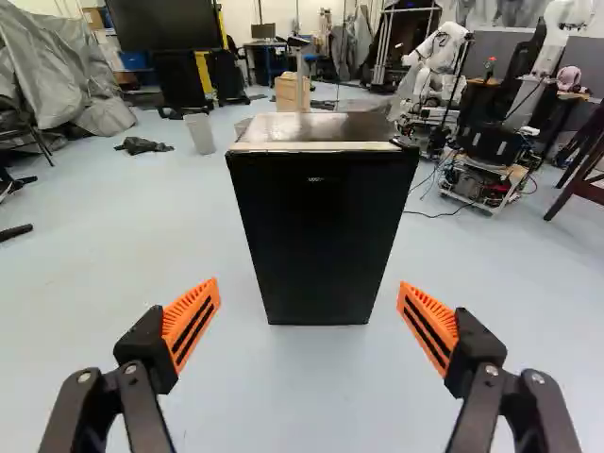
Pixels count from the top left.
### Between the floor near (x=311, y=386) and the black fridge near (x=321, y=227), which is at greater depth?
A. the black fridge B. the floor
B.

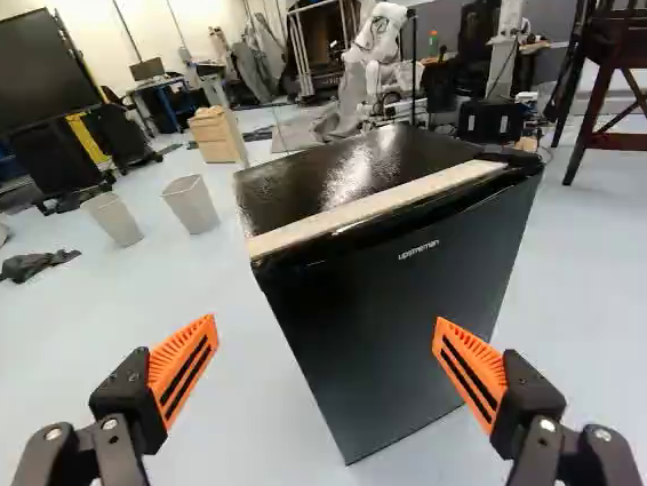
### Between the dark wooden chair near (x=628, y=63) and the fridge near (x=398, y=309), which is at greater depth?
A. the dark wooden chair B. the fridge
A.

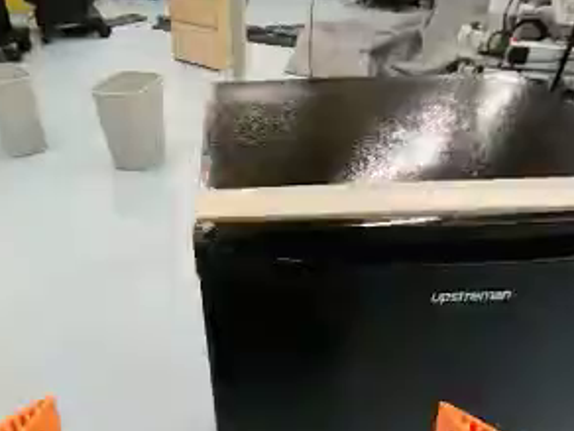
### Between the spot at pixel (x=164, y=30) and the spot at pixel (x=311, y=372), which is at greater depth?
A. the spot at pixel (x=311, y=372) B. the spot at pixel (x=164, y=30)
B.

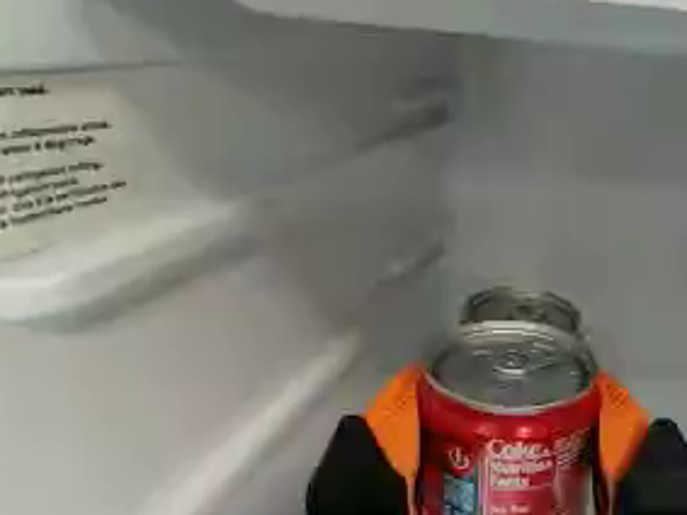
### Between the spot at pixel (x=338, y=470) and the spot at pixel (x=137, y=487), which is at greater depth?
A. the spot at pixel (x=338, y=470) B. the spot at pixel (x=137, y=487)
B.

